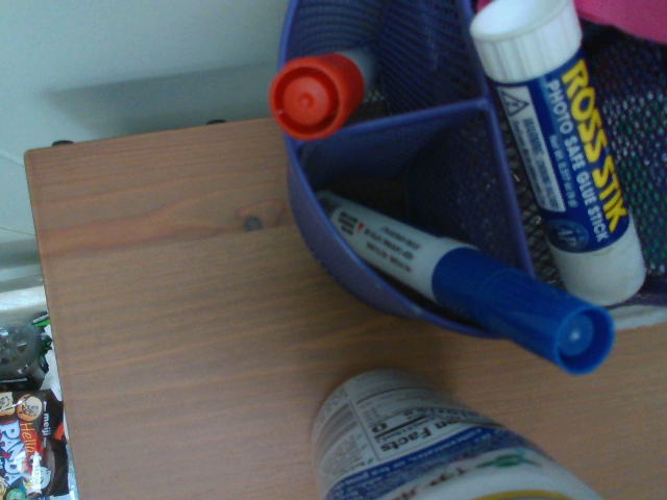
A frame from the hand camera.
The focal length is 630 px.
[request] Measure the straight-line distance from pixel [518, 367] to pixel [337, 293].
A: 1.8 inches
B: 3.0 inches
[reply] B
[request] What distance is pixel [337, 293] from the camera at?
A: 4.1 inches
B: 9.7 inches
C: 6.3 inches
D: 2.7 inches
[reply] B
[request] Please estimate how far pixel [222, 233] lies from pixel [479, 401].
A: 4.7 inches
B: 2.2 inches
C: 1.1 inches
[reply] A
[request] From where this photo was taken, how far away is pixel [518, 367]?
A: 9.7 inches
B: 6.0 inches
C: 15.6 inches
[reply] A
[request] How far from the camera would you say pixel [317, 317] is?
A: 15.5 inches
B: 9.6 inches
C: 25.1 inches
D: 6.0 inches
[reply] B
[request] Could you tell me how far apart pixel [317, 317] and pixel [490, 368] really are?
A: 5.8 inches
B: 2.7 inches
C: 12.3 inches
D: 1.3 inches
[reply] B
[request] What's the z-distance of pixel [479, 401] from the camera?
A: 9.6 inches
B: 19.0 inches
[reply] A
